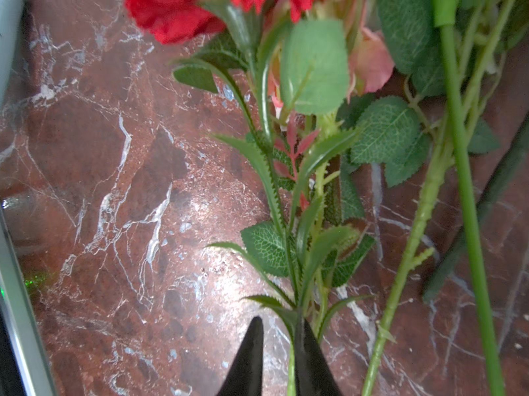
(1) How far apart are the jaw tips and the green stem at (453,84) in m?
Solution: 0.132 metres
